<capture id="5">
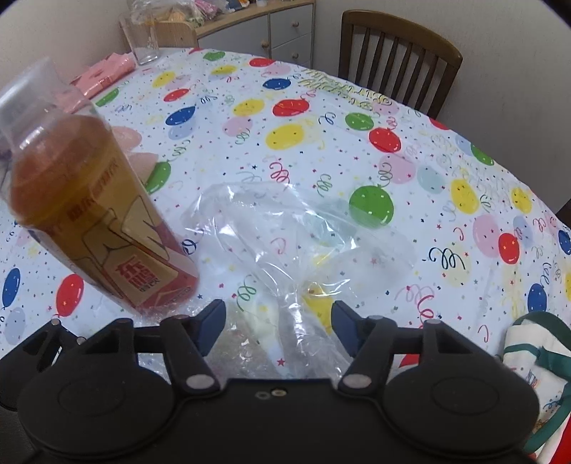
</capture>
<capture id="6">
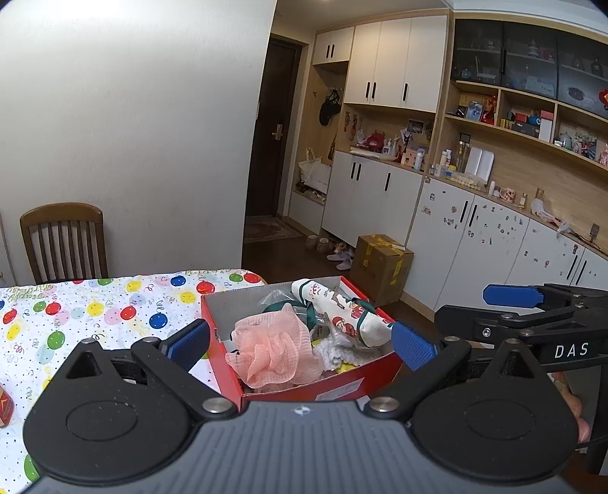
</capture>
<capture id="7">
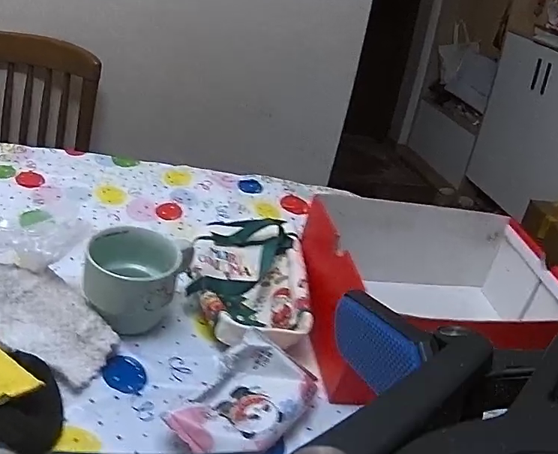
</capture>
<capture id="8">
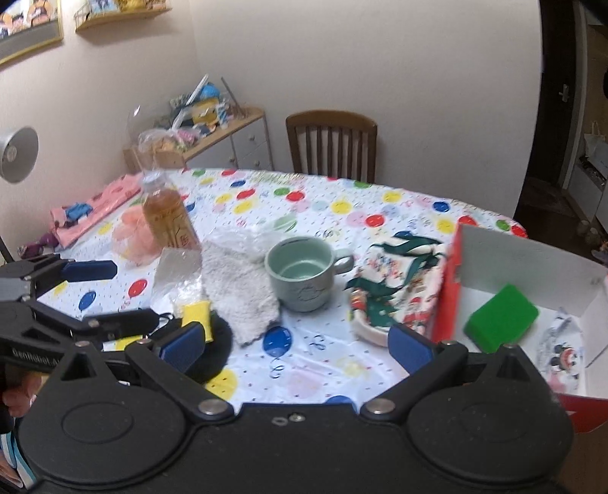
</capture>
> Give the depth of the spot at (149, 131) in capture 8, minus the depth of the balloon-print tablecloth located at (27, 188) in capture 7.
126 millimetres
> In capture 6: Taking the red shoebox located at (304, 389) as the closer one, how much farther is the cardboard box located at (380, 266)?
1587 millimetres
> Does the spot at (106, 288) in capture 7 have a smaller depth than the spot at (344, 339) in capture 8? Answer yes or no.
no
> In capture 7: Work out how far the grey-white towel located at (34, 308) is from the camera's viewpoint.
465 millimetres
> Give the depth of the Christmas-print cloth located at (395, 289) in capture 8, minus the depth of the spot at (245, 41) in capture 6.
-694 millimetres
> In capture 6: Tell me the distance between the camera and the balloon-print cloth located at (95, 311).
465 millimetres
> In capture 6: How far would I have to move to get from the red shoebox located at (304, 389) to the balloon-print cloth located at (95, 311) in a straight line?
458 millimetres
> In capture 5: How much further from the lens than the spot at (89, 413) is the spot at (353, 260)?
175 millimetres
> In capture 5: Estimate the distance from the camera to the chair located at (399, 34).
618 millimetres
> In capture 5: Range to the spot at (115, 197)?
101 millimetres
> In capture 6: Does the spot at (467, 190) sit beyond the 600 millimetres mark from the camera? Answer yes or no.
yes
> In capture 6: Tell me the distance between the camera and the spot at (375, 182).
2211 millimetres
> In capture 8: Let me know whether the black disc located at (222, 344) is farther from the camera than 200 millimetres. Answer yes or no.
yes
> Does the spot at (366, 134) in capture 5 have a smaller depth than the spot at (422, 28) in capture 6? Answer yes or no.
yes
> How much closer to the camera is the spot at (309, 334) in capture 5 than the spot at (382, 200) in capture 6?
1987 millimetres
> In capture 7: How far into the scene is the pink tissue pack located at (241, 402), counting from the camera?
434 millimetres
